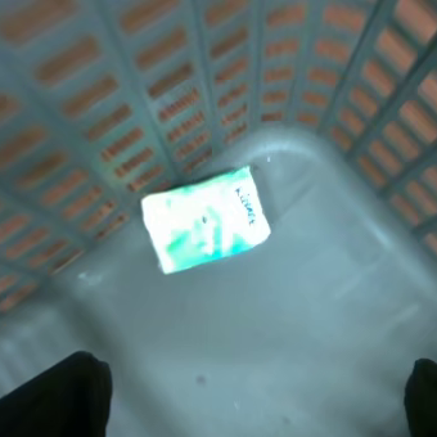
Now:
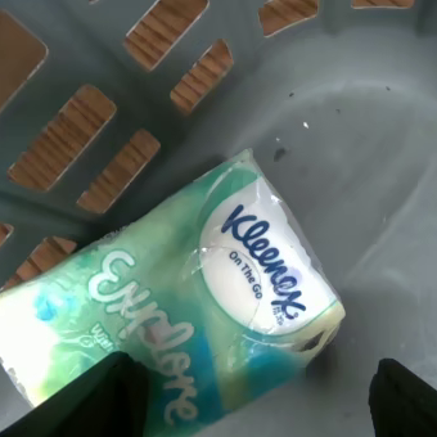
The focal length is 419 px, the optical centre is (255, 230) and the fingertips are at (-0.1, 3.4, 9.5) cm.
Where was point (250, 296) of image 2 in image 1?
[241, 215]
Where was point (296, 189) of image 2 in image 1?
[260, 184]
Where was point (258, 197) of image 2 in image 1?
[248, 184]
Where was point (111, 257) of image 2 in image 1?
[195, 192]
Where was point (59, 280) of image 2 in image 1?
[175, 195]
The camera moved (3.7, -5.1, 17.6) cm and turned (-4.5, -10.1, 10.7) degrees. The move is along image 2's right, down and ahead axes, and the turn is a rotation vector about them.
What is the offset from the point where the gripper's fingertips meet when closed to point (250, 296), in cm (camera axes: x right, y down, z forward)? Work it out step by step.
Same point in image 1: (241, 215)
Lens distortion: small
With the camera's turn undone = (241, 215) rotated by (4.5, 10.1, -10.7) degrees = (309, 178)
Shift in y = 178 - 296 = -118 px
Pixels from centre = 178 - 230 = -52 px
Depth = (focal length × move down - pixels from centre × move ahead) / shift = (419 × (-5.1) - (-52) × 17.6) / (-118) = (-2136.9 - (-915.2)) / (-118) = -1221.7 / (-118) = 10.4 cm
Right of the camera = (x - centre x) × depth / focal length = (250 - 255) × 10.4 / 419 = -0.1 cm
Down from the camera = (y - centre y) × depth / focal length = (296 - 230) × 10.4 / 419 = 1.6 cm
From the fingertips = (right, down, depth) - fingertips = (-0.1, 1.6, 10.4) - (-0.1, 3.4, 9.5) = (0.0, -1.8, 0.9) cm
Between the fingers? maybe
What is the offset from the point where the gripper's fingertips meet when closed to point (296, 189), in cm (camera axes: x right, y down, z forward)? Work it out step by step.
Same point in image 1: (260, 184)
Lens distortion: small
With the camera's turn undone = (260, 184) rotated by (4.5, 10.1, -10.7) degrees = (323, 142)
Shift in y = 142 - 189 = -47 px
Pixels from centre = 142 - 230 = -88 px
Depth = (focal length × move down - pixels from centre × move ahead) / shift = (419 × (-5.1) - (-88) × 17.6) / (-47) = (-2136.9 - (-1548.8)) / (-47) = -588.1 / (-47) = 12.5 cm
Right of the camera = (x - centre x) × depth / focal length = (296 - 255) × 12.5 / 419 = 1.2 cm
Down from the camera = (y - centre y) × depth / focal length = (189 - 230) × 12.5 / 419 = -1.2 cm
From the fingertips = (right, down, depth) - fingertips = (1.2, -1.2, 12.5) - (-0.1, 3.4, 9.5) = (1.3, -4.6, 3.0) cm
Between the fingers? no
